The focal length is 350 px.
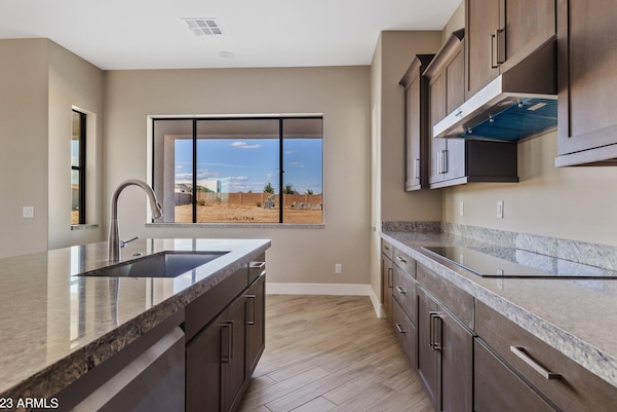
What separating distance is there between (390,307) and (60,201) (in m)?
3.64

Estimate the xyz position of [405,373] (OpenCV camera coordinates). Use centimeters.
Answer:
(65, 113, 238)

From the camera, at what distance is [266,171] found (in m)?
4.70

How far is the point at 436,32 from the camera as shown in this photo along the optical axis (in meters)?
3.50

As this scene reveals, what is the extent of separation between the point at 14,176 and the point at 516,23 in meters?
4.61

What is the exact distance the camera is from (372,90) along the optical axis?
4.30 meters

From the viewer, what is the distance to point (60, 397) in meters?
0.56

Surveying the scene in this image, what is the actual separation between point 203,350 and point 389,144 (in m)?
2.78

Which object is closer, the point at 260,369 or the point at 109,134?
the point at 260,369

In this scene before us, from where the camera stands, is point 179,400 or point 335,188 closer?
point 179,400

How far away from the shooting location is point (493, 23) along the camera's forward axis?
1.63 m

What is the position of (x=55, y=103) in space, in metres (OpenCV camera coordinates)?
(-2.73, -1.11, 3.84)

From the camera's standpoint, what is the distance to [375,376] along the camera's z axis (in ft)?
7.71

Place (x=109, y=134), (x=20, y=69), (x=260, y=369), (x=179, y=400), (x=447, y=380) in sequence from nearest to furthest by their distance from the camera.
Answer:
(x=179, y=400) → (x=447, y=380) → (x=260, y=369) → (x=20, y=69) → (x=109, y=134)

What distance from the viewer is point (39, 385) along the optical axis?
0.49 metres

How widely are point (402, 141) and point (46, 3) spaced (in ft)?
11.3

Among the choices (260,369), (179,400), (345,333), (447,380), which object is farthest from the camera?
(345,333)

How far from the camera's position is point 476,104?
157 centimetres

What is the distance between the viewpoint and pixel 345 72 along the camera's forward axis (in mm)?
4398

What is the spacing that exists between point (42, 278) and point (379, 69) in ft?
11.1

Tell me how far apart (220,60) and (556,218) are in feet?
12.7

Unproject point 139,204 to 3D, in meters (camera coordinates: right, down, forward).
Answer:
(-2.22, -0.01, 4.65)

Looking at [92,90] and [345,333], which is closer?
[345,333]
